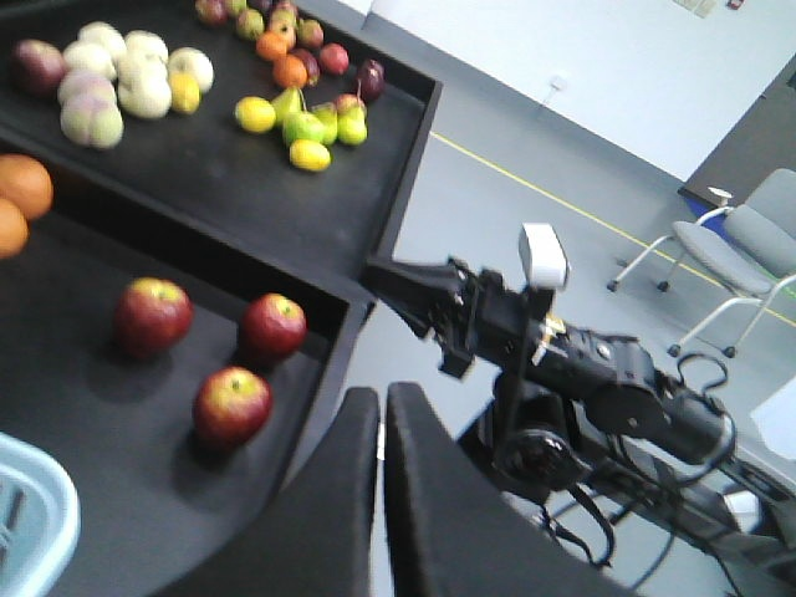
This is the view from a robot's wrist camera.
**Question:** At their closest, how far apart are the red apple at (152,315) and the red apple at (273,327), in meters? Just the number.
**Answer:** 0.058

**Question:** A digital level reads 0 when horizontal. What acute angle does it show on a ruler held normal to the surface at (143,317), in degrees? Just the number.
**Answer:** 32

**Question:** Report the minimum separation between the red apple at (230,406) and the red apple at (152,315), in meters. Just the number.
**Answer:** 0.066

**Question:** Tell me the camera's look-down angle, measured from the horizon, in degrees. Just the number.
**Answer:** 33

